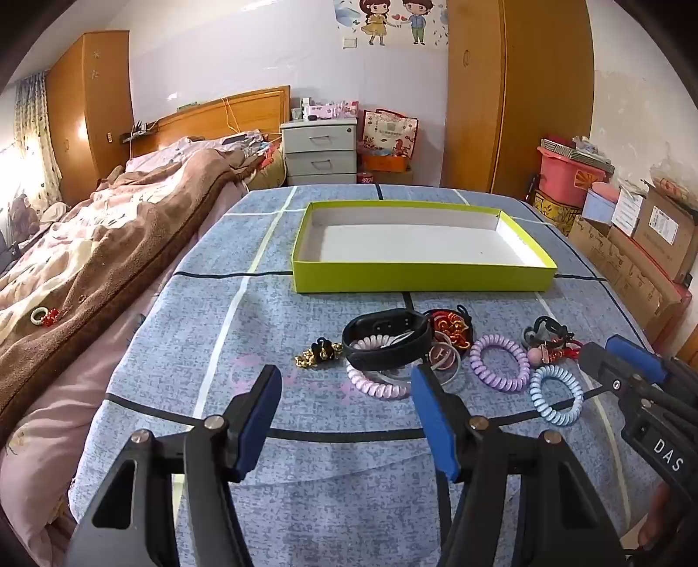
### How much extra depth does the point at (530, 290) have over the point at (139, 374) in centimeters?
Roughly 7.3 centimetres.

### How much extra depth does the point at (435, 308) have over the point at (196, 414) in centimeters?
Roughly 7.6 centimetres.

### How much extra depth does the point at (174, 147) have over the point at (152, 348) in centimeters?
Roughly 117.5 centimetres.

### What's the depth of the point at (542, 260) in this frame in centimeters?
Roughly 24.7 centimetres.

